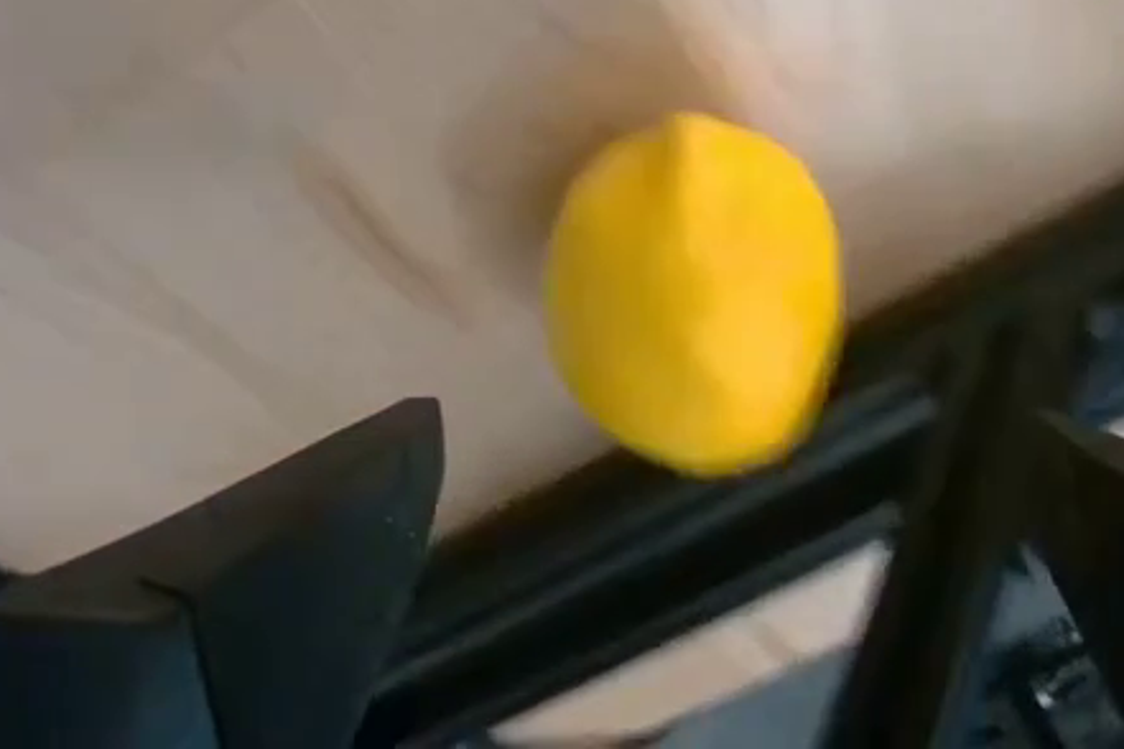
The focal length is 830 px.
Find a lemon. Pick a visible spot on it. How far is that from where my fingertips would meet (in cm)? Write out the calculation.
Where the fingertips would meet: at (745, 434), depth ≈ 10.9 cm
Lemon: at (697, 248), depth ≈ 12.3 cm
Forward = object depth - fingertip depth = 12.3 - 10.9 = 1.4 cm
Right of the fingertips ≈ -0.6 cm
Down from the fingertips ≈ -2.5 cm
Straight-line distance = √(forward² + right² + down²) = √(1.4² + (-0.6)² + (-2.5)²) = 2.9 cm
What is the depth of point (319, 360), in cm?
16.2
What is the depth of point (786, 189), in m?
0.132
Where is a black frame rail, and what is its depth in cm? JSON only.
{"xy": [635, 549], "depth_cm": 21.5}
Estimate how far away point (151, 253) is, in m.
0.138
